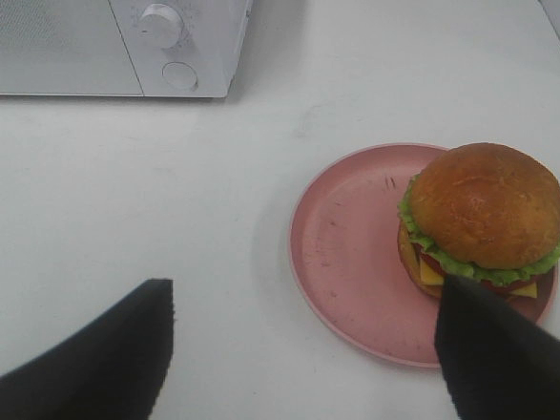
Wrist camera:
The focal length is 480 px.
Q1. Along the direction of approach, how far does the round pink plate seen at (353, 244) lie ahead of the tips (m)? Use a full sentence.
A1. The axial distance from the jaws to the round pink plate seen at (353, 244) is 0.262 metres.

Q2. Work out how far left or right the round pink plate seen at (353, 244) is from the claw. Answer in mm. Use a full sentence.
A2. The side offset from the fingertips to the round pink plate seen at (353, 244) works out to 47 millimetres to the right.

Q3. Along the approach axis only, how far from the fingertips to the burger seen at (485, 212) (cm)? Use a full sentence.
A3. The forward distance from the fingertips along the approach axis to the burger seen at (485, 212) is 18.0 centimetres.

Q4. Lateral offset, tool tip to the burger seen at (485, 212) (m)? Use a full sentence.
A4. The lateral shift required before the jaws line up with the burger seen at (485, 212) is 0.120 metres to the right.

